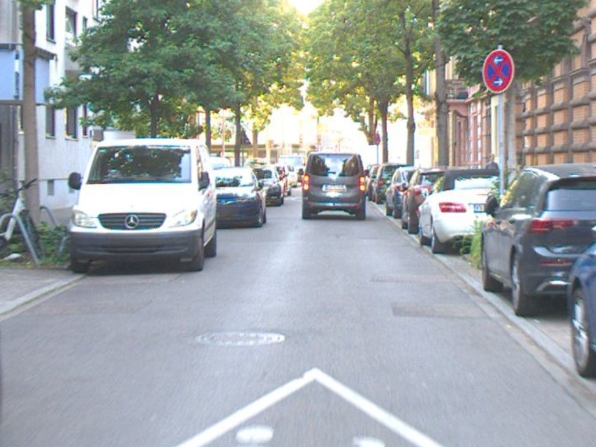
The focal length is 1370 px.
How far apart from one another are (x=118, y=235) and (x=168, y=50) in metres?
14.8

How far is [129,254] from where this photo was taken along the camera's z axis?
756 inches

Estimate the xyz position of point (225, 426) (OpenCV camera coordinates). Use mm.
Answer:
(-410, 1109, 7983)

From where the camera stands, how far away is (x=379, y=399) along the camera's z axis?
8848mm

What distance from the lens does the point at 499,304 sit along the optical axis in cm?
1488

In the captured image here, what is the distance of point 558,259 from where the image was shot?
13.1 m

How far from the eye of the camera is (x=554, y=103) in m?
39.5

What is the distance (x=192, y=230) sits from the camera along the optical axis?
1928 cm

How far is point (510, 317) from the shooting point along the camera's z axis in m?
13.7

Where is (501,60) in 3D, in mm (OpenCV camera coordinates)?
(2939, -2239, 19533)

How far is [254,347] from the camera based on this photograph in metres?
11.1

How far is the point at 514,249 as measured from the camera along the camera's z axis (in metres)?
13.7

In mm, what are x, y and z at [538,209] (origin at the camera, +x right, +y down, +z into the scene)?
(2369, -125, 13386)
